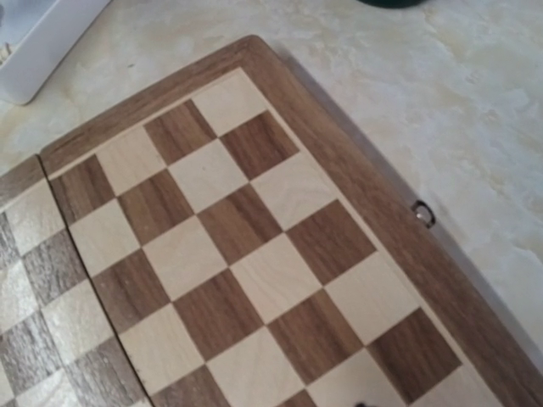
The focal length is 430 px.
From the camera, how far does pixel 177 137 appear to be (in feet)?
0.721

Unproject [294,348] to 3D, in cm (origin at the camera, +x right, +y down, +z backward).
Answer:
(1.1, 6.0, -17.5)

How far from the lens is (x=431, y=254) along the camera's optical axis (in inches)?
7.32

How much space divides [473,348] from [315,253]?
0.080 meters

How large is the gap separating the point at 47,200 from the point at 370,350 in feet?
0.569

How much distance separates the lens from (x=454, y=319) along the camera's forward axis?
0.174m

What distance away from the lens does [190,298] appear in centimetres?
18.6

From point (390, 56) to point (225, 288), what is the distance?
18.0cm

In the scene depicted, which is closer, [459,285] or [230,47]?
[459,285]

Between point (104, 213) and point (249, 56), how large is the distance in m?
0.117

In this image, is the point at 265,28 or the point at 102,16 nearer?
the point at 265,28

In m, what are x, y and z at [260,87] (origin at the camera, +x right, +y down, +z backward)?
(-0.004, -0.063, -0.229)

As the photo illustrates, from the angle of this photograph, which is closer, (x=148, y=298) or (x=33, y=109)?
(x=148, y=298)

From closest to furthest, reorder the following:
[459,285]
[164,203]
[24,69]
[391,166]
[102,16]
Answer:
[459,285]
[164,203]
[391,166]
[24,69]
[102,16]

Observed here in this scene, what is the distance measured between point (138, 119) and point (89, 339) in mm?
116

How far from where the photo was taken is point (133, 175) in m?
0.213

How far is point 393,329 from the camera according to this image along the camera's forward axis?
17.5 centimetres

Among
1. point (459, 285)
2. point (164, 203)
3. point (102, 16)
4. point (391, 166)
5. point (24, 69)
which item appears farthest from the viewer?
point (102, 16)

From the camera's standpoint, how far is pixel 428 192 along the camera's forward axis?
22.4 centimetres

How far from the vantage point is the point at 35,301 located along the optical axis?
190 mm

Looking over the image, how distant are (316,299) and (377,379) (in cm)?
4.2

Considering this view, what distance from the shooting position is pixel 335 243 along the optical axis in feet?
0.628

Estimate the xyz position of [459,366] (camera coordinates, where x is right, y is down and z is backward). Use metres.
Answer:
(0.080, 0.068, -0.166)
